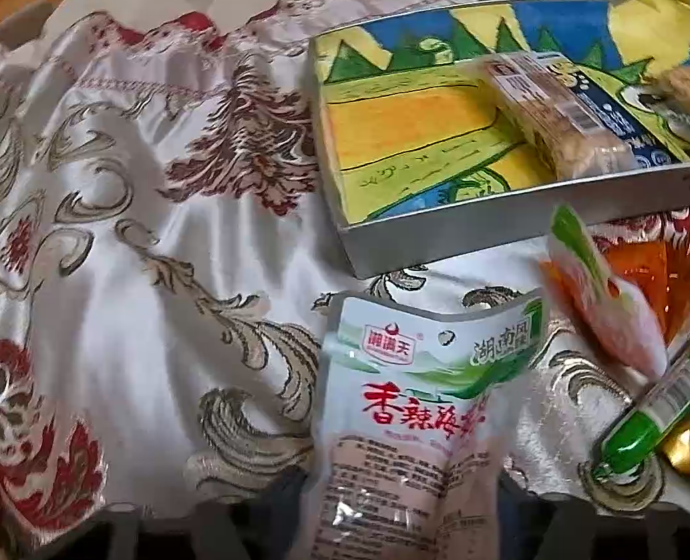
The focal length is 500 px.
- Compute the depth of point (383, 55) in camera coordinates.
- 15.1 inches.
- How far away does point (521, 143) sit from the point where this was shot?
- 11.1 inches.
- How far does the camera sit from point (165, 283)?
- 8.4 inches.
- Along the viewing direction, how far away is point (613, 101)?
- 11.2 inches.
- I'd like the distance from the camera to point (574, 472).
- 6.2 inches.
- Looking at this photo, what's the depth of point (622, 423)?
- 6.5 inches.
